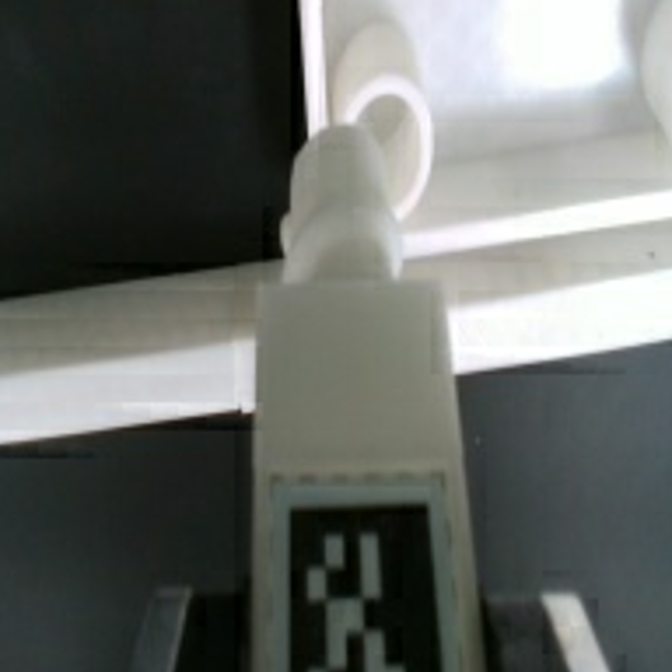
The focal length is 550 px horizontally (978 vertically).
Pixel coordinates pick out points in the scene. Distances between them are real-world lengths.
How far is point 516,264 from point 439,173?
3.6 cm

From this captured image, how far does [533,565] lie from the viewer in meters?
0.322

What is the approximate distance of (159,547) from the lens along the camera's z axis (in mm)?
302

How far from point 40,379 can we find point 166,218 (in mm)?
61

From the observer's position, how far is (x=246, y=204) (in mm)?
229

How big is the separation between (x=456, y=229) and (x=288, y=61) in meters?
0.072

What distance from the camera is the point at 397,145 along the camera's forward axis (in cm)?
20.4

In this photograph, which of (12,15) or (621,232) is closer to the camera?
(12,15)

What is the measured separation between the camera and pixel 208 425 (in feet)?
0.886

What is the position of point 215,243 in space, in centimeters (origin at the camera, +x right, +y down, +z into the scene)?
(-5.2, -2.2, 23.5)

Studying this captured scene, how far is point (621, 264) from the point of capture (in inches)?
8.51

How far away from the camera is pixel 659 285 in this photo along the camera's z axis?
0.708 ft

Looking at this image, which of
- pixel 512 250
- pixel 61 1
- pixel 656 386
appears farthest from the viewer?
pixel 656 386

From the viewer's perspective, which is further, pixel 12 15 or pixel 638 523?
pixel 638 523

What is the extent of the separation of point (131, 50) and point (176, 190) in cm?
3.5

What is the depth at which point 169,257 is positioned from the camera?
9.29 inches

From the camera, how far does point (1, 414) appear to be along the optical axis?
0.731 feet

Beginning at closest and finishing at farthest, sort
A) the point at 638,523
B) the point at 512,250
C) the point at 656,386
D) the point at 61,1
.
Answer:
the point at 61,1
the point at 512,250
the point at 656,386
the point at 638,523

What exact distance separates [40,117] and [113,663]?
0.206 meters

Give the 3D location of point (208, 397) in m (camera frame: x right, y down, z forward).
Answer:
(-0.052, 0.014, 0.225)

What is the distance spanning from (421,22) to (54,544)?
24.2 centimetres

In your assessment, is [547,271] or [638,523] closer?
[547,271]

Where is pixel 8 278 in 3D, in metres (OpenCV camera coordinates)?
(-0.141, -0.014, 0.237)
